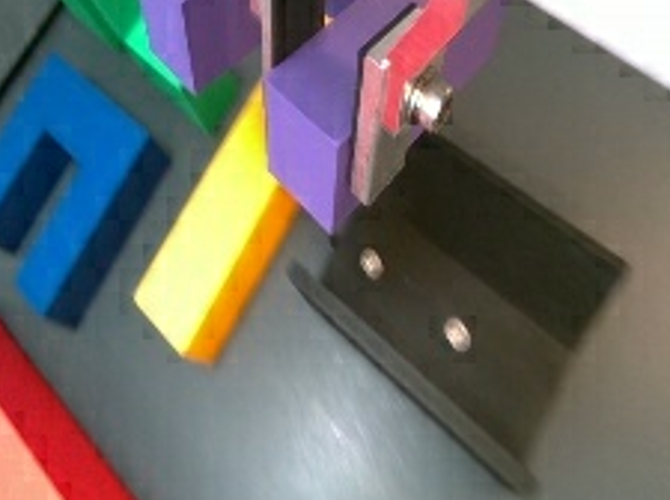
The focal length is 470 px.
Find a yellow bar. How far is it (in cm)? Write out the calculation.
Location: (218, 251)
Edge pixels: (189, 203), (274, 252)
Size in the image = √((274 − 189)² + (252 − 203)²) = 98 px
Physical size ≈ 5.2 cm
Distance from the camera = focal length × physical size ÷ size in the image = 470 × 5.2 ÷ 98 = 24.9 cm
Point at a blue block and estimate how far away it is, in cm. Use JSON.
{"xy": [61, 120], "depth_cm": 29.7}
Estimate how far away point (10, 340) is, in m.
0.290
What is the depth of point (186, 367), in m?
0.268
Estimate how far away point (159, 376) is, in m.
0.270
